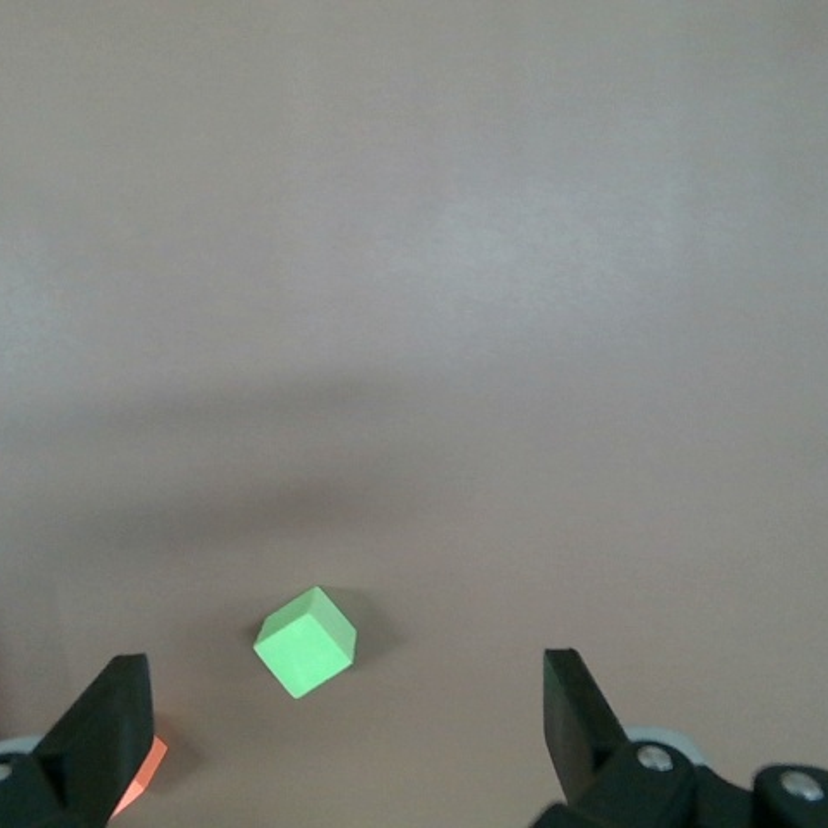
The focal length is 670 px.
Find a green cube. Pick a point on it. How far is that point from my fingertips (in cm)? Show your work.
Where the fingertips would meet: at (350, 659), depth ~ 16.4 cm
Green cube: at (307, 639), depth ~ 55.8 cm
Ahead = object depth - fingertip depth = 55.8 - 16.4 = 39.4 cm
Right of the fingertips ~ -6.1 cm
Down from the fingertips ~ 12.6 cm
Total distance = sqrt(ahead**2 + right**2 + down**2) = sqrt(39.4**2 + (-6.1)**2 + 12.6**2) = 41.8 cm
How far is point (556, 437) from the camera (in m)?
0.588
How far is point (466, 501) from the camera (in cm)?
59.9
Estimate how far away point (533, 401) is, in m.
0.584
